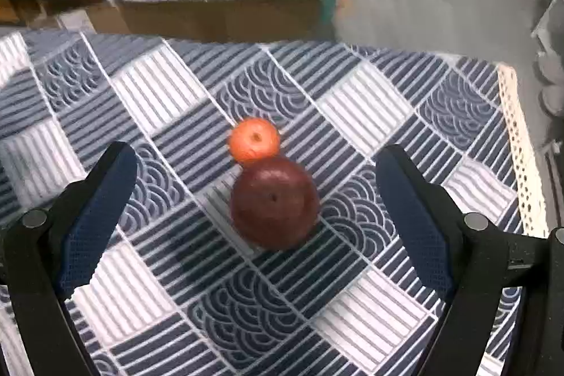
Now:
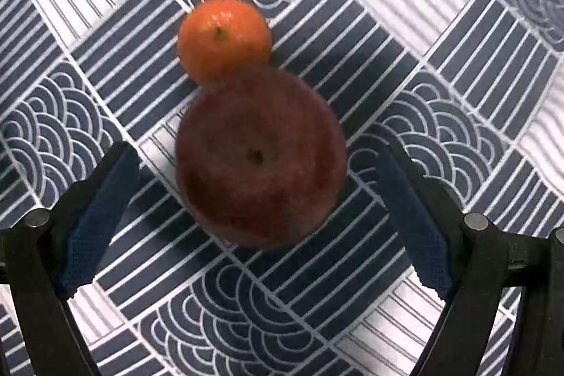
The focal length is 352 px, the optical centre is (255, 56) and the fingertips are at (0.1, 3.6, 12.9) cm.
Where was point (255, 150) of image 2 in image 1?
[273, 194]
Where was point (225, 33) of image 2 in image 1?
[258, 137]
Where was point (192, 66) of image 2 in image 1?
[238, 155]
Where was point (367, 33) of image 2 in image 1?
[334, 141]
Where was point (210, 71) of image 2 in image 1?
[249, 159]
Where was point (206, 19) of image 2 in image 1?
[248, 128]
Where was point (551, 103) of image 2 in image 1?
[453, 183]
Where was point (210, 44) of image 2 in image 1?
[250, 143]
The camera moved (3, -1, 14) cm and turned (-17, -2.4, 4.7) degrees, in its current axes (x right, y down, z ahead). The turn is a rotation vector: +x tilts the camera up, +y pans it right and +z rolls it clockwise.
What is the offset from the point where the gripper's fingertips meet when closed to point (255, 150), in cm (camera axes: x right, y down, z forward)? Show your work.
In image 1: (273, 194)
Lens distortion: too large to triangulate
Estimated depth ≈ 11.9 cm
Right of the camera = (x − centre x) × depth / focal length = (255 − 255) × 11.9 / 352 = 0.0 cm
Down from the camera = (y − centre y) × depth / focal length = (150 − 56) × 11.9 / 352 = 3.2 cm
Offset = (right, down, depth) − fingertips = (0.0, 3.2, 11.9) − (0.1, 3.6, 12.9) = (-0.1, -0.4, -1.0) cm
Between the fingers? yes
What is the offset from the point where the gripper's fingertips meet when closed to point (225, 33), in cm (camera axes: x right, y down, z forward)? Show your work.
In image 1: (258, 137)
Lens distortion: small
Without the rotation = (258, 137) rotated by (17, 2.4, -4.7) degrees = (275, 30)
Shift in x = 275 − 225 = 50 px
Pixels from centre = 275 − 255 = 20 px
Depth = (focal length × move right − pixels from centre × move ahead) / shift = (352 × 3 − 20 × 14) / 50 = (1056 − 280) / 50 = 776 / 50 = 15.5 cm
Right of the camera = (x − centre x) × depth / focal length = (225 − 255) × 15.5 / 352 = -1.3 cm
Down from the camera = (y − centre y) × depth / focal length = (33 − 56) × 15.5 / 352 = -1.0 cm
Offset = (right, down, depth) − fingertips = (-1.3, -1.0, 15.5) − (0.1, 3.6, 12.9) = (-1.4, -4.6, 2.6) cm
Between the fingers? no
